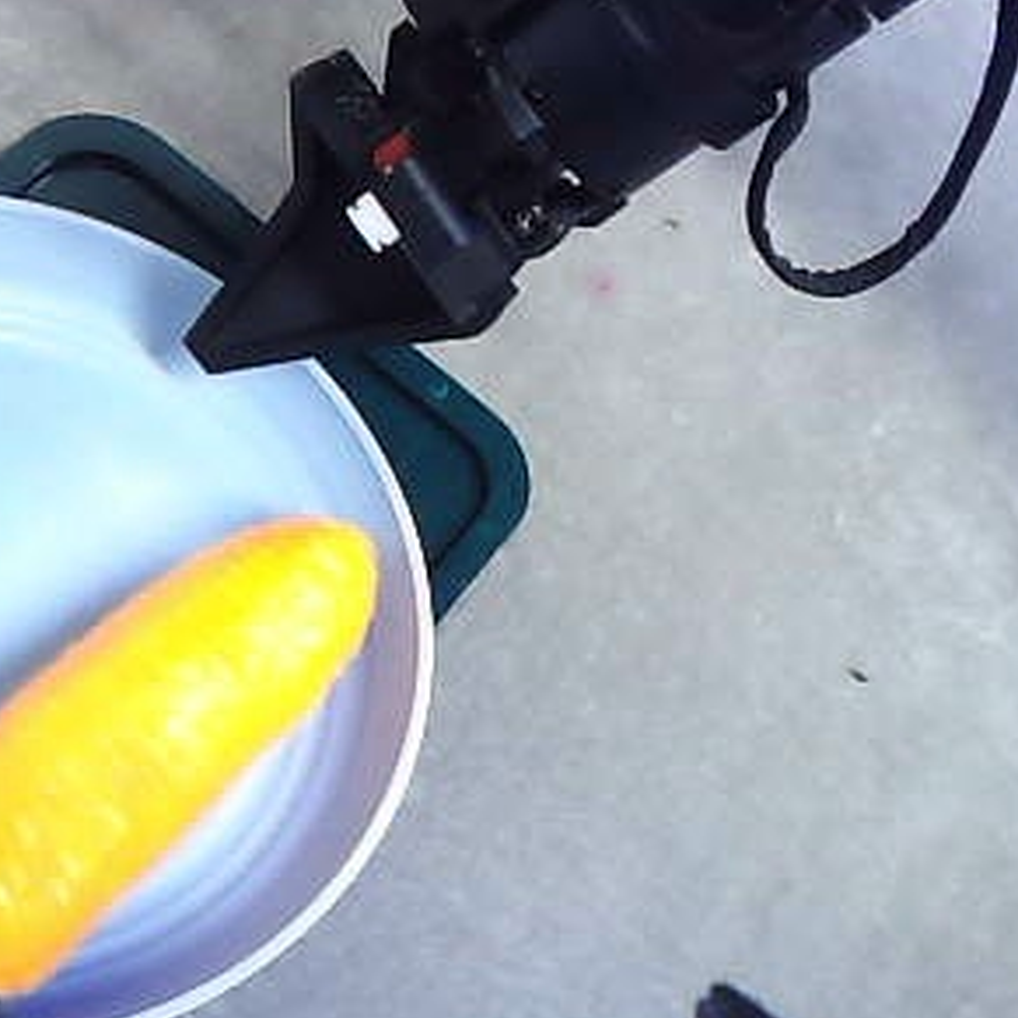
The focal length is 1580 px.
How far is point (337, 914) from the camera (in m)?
0.37
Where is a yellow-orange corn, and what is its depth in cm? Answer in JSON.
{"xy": [113, 750], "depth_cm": 32.5}
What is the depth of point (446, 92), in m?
0.33
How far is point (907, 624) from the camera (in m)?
0.46
